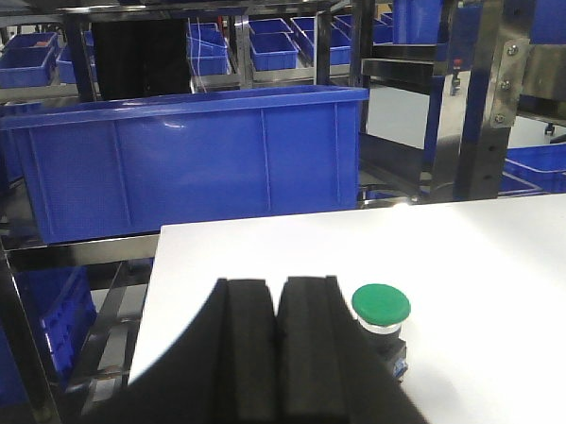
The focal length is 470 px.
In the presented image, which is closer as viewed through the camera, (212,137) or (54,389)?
(212,137)

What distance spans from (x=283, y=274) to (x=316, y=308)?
0.36m

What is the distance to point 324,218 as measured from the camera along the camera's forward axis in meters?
0.55

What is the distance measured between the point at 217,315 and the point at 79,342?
1025 millimetres

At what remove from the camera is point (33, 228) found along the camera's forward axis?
655 millimetres

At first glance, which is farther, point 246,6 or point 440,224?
point 246,6

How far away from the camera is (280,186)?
631 mm

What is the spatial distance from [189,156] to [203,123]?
47mm

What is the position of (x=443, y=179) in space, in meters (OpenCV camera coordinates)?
(0.236, -0.047, 0.689)

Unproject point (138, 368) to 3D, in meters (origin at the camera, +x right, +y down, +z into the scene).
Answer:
(-0.108, 0.117, 0.353)

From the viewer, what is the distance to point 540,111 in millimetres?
647

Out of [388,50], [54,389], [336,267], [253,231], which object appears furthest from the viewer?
[388,50]

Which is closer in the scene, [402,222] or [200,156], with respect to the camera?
[402,222]

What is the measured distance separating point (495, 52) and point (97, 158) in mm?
546

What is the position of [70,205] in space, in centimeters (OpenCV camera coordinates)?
(-27.2, -0.9, 59.5)

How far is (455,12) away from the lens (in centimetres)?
57.9

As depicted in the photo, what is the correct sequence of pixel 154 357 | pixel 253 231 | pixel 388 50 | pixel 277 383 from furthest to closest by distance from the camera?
pixel 388 50, pixel 253 231, pixel 154 357, pixel 277 383

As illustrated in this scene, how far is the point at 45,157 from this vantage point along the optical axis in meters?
0.57

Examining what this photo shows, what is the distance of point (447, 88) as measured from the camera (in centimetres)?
62.3

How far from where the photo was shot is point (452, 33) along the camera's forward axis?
1.940ft

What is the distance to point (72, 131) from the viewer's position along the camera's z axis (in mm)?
566

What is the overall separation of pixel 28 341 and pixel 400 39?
1099 mm

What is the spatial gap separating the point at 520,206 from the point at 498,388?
0.31 meters
